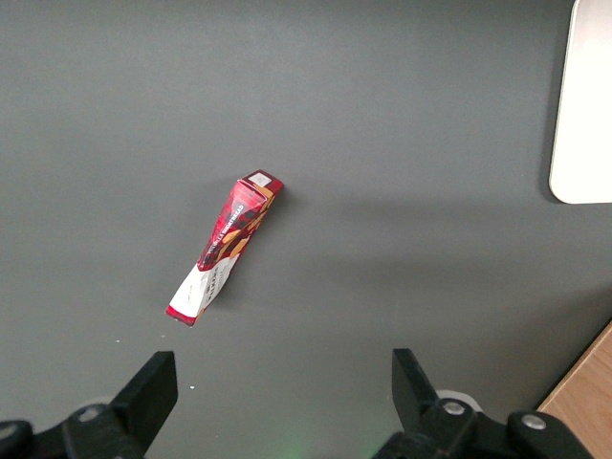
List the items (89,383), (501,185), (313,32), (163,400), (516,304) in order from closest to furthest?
(163,400), (313,32), (501,185), (516,304), (89,383)

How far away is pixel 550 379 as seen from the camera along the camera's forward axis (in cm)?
58.7

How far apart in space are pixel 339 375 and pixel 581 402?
0.35 metres

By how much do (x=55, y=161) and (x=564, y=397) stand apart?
0.83 metres

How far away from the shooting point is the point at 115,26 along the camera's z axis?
481 mm

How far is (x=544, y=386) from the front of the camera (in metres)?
0.59

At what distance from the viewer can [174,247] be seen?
1.867 feet

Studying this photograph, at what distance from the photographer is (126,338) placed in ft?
2.06

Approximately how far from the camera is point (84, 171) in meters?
0.54

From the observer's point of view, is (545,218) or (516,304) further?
(516,304)

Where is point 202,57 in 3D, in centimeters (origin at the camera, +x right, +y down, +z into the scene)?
(-14.0, -23.2, 48.4)

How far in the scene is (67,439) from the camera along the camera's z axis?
9.4cm

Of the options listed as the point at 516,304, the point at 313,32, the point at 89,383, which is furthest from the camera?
the point at 89,383

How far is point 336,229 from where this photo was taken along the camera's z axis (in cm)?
54.0

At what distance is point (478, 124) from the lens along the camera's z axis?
1.580ft

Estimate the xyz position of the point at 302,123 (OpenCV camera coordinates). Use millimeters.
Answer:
(-8, -149, 499)

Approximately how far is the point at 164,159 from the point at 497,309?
1.770ft

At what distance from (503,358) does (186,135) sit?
0.59m

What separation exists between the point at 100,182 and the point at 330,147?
0.34 m

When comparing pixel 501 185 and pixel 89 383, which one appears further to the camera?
pixel 89 383

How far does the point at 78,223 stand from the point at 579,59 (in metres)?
0.72

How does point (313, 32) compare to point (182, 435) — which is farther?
point (182, 435)

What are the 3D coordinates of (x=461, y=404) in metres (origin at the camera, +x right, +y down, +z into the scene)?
(0.043, 0.048, 0.103)
